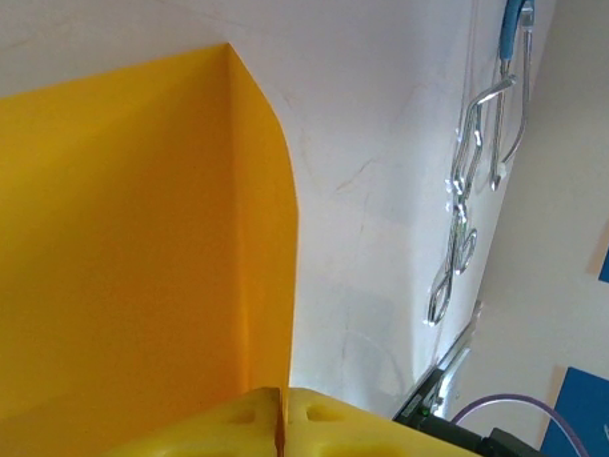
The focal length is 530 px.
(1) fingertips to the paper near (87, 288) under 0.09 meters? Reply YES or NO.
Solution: YES
